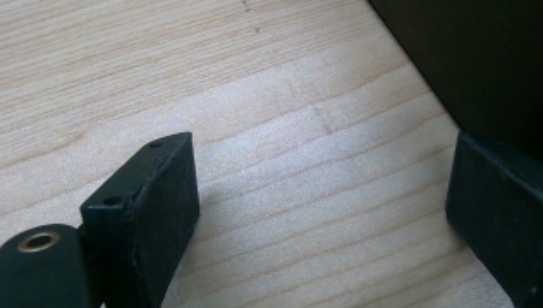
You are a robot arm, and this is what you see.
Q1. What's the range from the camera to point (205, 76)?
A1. about 126 millimetres

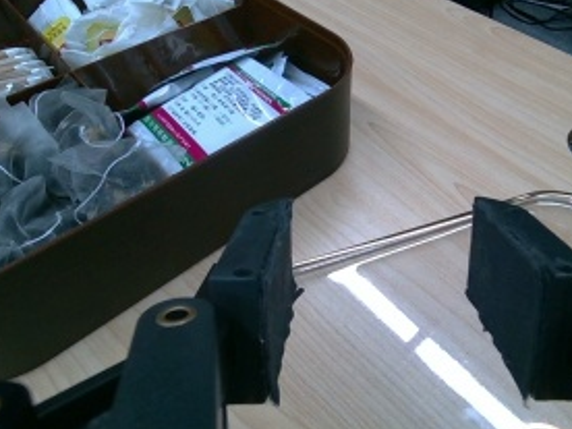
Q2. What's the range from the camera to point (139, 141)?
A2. about 220 millimetres

